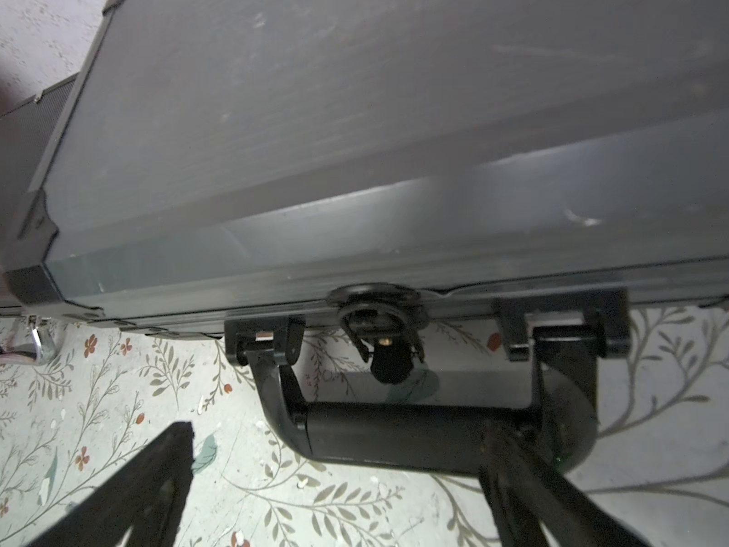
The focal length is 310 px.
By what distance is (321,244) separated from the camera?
8.2 centimetres

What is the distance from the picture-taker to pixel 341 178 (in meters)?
0.08

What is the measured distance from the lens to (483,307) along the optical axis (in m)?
0.12

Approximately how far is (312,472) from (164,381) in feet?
0.41

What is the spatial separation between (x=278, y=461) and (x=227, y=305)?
9.7cm

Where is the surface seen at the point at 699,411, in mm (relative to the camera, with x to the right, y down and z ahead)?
(123, 48, 126)

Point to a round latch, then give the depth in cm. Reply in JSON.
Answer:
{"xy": [381, 326], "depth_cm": 11.0}

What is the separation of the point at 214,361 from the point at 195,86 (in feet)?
0.50

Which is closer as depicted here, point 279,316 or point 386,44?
point 386,44

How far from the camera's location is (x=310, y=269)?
0.09 meters

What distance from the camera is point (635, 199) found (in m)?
0.06

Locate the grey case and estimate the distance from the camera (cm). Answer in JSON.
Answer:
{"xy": [377, 141], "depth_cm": 8.1}

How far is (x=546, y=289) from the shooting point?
4.04 inches

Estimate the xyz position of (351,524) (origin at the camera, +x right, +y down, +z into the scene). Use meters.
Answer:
(-0.007, 0.111, 0.146)

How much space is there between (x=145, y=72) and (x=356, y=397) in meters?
0.18

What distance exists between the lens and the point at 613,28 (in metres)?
0.07

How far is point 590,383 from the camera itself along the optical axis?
110 millimetres

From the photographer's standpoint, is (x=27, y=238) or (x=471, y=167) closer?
(x=471, y=167)

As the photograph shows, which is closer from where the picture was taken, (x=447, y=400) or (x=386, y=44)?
(x=386, y=44)
